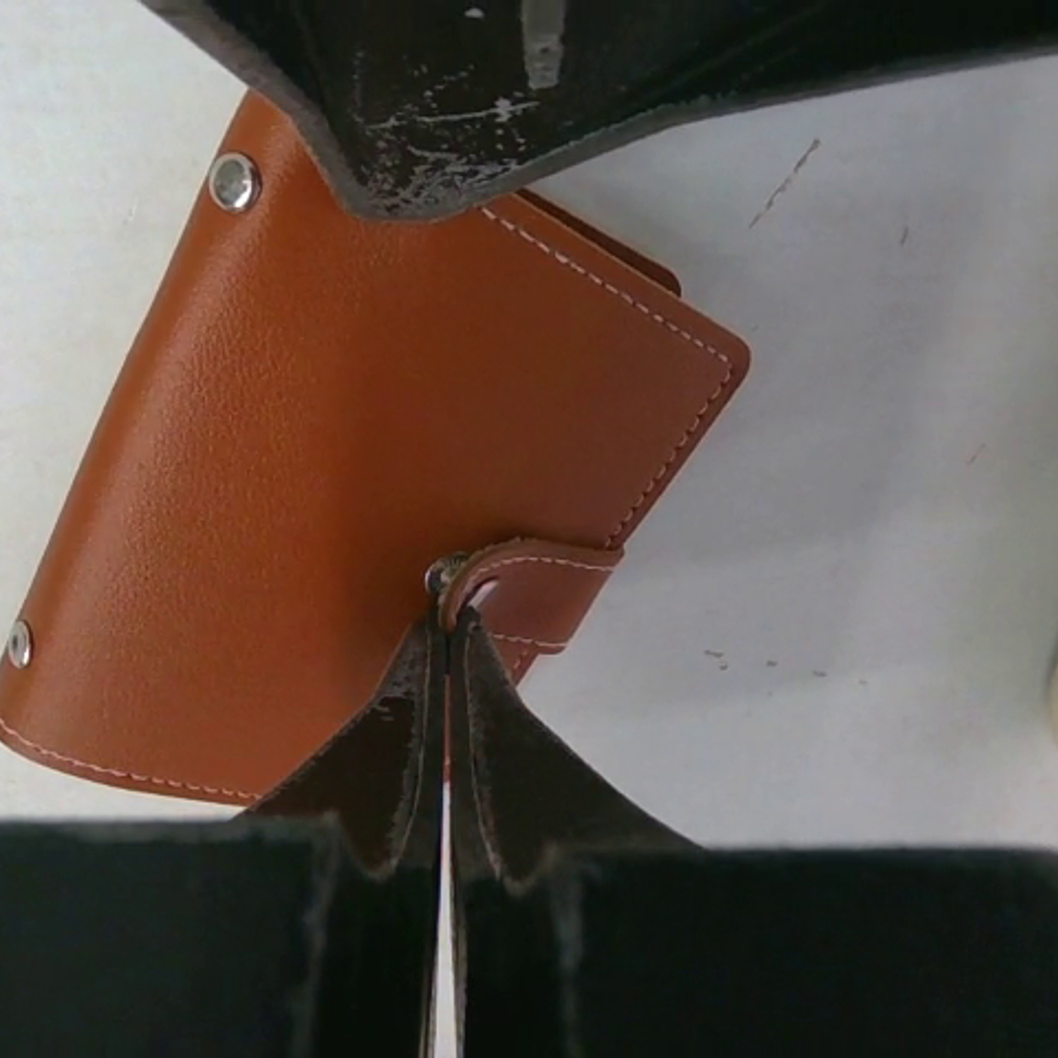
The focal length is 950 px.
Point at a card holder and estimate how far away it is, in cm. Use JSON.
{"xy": [411, 395], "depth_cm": 13.0}
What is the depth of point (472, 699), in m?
0.11
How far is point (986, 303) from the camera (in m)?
0.17
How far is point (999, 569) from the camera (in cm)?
21.3
